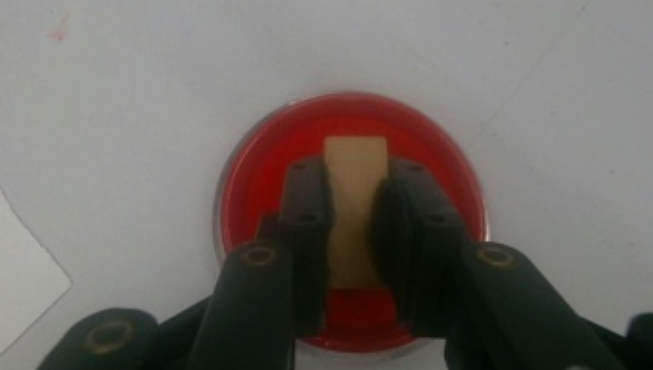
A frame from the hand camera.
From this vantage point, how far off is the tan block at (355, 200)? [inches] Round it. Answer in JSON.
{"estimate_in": 4}

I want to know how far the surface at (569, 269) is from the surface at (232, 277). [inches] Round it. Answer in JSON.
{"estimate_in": 5}

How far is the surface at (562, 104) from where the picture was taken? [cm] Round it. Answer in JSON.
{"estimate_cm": 15}

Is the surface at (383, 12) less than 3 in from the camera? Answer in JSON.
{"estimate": false}

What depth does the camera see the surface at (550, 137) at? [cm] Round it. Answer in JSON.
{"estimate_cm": 15}

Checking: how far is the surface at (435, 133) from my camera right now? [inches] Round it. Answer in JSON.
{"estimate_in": 5}

